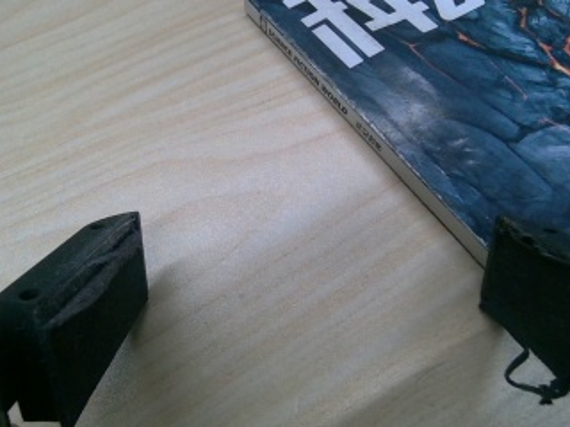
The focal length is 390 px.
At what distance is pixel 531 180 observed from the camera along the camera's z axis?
108 mm

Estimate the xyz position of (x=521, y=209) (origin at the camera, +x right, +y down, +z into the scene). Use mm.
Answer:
(64, -1, 105)

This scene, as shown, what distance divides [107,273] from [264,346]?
0.042 m

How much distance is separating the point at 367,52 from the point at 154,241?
0.093 metres

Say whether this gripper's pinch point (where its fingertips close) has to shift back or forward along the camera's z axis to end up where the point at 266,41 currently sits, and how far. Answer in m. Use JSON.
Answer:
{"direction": "forward", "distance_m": 0.030}

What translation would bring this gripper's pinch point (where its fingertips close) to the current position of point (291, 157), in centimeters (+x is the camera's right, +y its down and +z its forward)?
(-0.6, -2.5, 0.6)

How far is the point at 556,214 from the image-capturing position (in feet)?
0.340

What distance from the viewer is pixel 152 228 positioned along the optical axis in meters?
0.109

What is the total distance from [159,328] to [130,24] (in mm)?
119

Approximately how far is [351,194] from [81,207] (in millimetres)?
79

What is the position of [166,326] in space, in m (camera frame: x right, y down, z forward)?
(-0.030, 0.028, 0.096)

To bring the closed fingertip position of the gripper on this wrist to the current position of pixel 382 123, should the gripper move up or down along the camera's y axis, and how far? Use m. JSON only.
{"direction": "up", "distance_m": 0.035}

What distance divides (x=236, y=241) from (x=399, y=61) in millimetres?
82

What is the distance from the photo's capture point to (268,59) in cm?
13.9

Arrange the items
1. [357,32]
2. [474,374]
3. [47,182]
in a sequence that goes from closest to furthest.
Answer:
[474,374]
[47,182]
[357,32]

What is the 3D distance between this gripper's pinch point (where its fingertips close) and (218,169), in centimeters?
3.5

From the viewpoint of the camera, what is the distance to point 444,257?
0.105m

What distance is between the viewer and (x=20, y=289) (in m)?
0.060

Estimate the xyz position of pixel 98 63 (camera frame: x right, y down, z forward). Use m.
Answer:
(-0.068, -0.055, 0.139)

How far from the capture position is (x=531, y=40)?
133 millimetres

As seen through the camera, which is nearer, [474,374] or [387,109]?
[474,374]

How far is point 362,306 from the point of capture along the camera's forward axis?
0.099 metres

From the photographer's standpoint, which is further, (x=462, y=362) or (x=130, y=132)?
(x=130, y=132)

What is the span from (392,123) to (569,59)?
0.067 m

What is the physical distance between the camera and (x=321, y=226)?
0.358 feet

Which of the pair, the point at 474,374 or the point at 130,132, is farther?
the point at 130,132

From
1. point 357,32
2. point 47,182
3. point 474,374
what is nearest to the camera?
point 474,374
